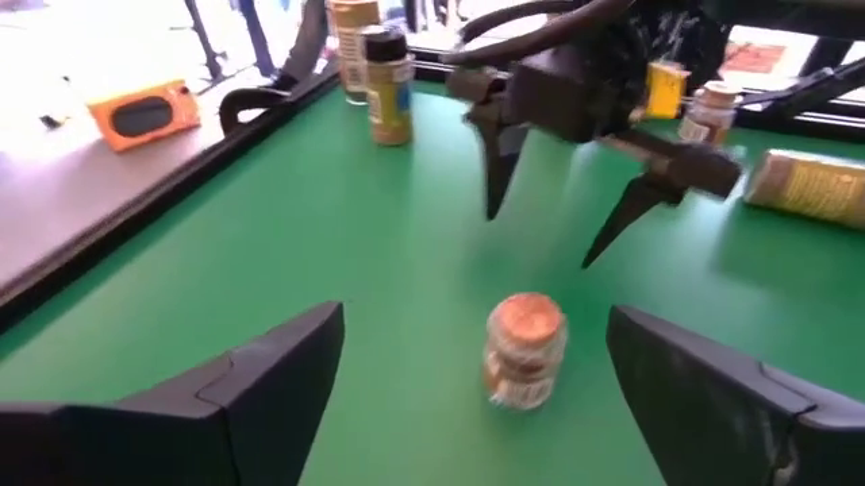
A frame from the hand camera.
Question: In the wrist cam view, is the lid at (385, 46) up or down from where the gripper points, and by how much? A rough figure will do.
Answer: Up by 9 centimetres

Question: In the wrist cam view, is the spice jar at (527, 326) up or down from where the gripper points, and by how much? A rough figure will do.
Answer: Down by 5 centimetres

Question: How far in front of the end effector tip, along its axis, is the spice jar at (527, 326)? A rough figure will do.
Answer: 8 centimetres

Question: lateral delta fingertips to the spice jar at (527, 326)
A rough figure will do.
Answer: Right by 3 centimetres

Question: Quick one: lateral offset from the jaws to the lid at (385, 46)? A rough figure will do.
Answer: Left by 6 centimetres

Question: fingertips to the lid at (385, 46), forward component along the tool axis only? A rough figure will do.
Answer: 33 centimetres

